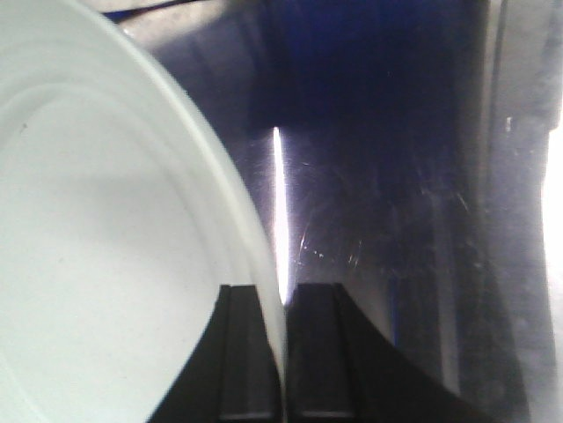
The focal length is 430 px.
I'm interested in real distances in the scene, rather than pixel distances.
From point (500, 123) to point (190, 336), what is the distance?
0.268 metres

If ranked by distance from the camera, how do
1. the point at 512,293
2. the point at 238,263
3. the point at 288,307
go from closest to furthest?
the point at 288,307
the point at 238,263
the point at 512,293

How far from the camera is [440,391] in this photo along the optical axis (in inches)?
2.64

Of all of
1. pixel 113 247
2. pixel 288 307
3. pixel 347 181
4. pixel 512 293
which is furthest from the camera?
pixel 347 181

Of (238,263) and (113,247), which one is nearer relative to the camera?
(238,263)

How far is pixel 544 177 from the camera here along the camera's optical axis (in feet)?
0.878

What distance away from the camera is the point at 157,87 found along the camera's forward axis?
0.110 m

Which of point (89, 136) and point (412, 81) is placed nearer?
point (89, 136)

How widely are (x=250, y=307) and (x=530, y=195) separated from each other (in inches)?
9.10

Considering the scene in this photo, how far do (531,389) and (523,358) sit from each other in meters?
0.020

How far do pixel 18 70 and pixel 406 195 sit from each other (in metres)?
0.232

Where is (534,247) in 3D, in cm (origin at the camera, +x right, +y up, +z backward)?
(14.3, -2.8, -24.6)

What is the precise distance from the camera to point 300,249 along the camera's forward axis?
0.293 m

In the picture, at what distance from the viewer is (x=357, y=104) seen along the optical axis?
1.176ft

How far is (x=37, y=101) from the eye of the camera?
0.483ft

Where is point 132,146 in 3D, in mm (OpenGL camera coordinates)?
(-46, 15, -135)

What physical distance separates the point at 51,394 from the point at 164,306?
0.224 feet

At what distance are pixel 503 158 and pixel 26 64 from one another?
269 millimetres

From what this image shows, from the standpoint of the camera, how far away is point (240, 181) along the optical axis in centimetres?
11.2

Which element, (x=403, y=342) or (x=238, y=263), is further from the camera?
(x=403, y=342)

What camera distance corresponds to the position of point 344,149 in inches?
13.17

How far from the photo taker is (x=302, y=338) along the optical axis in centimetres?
8.7

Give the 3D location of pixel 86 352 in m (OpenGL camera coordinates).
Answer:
(-0.070, -0.056, -0.159)
